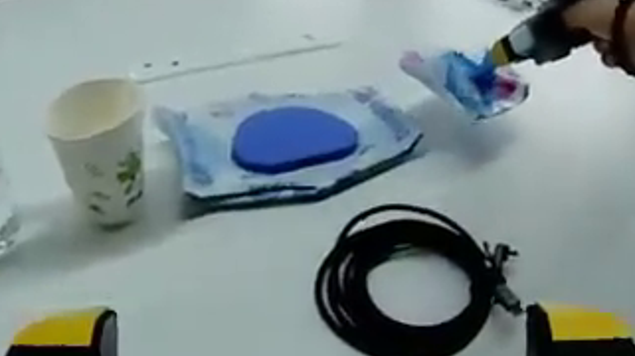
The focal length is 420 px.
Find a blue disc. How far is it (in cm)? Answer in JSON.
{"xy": [277, 141], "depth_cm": 33.7}
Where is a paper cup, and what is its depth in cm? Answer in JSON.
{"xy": [97, 113], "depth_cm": 26.1}
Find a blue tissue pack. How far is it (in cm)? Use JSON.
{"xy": [202, 131], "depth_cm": 33.4}
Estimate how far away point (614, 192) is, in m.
0.341
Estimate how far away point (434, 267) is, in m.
0.257
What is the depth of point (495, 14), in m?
0.863
